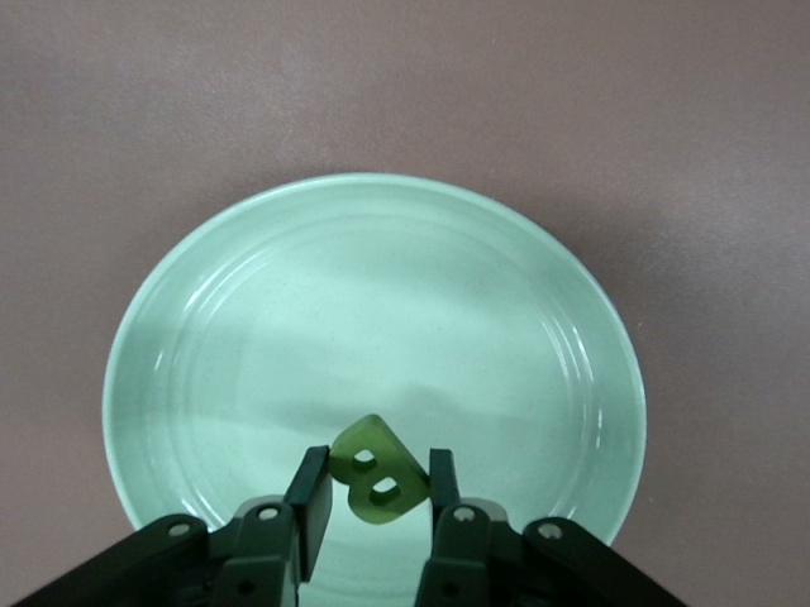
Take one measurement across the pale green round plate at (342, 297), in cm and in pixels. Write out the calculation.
Real size ≈ 18.2 cm
Edges: (113, 346), (635, 361)
Apparent size = √((635 - 113)² + (361 - 346)²) = 522 px
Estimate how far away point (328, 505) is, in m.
0.157
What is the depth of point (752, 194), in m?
0.183
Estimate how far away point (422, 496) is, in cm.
15.0
